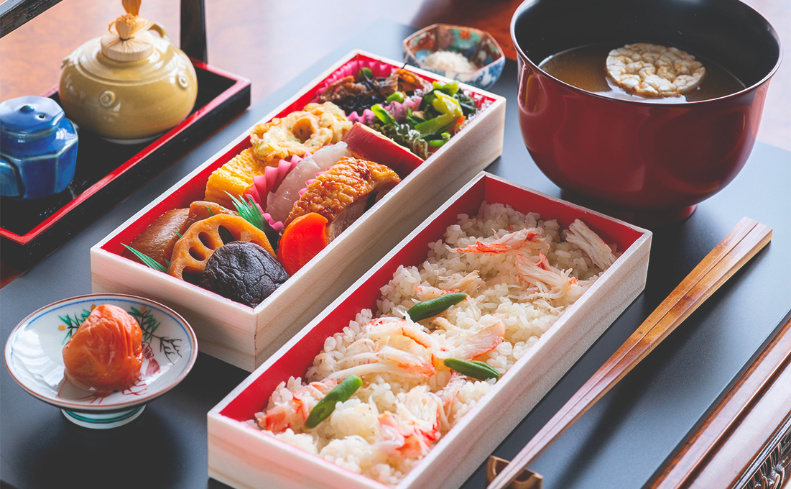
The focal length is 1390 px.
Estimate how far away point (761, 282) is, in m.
0.70
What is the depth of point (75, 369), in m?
0.58
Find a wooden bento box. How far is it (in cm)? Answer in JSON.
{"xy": [328, 266], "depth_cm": 65.4}
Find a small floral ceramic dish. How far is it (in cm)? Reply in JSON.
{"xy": [91, 404], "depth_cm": 57.6}
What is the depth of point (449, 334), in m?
0.62
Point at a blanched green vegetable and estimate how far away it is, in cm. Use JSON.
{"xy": [434, 305], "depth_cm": 63.5}
